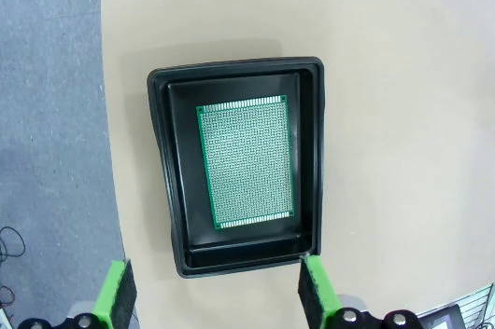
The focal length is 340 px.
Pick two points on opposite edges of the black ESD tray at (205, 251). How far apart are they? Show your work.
Actual size ≈ 13.1 cm
Edge pixels: (164, 174), (321, 156)
Size in the image = √((321 - 164)² + (174 - 156)²) = 158 px
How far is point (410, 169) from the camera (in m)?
0.327
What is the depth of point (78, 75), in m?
1.069
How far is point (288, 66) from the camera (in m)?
0.248
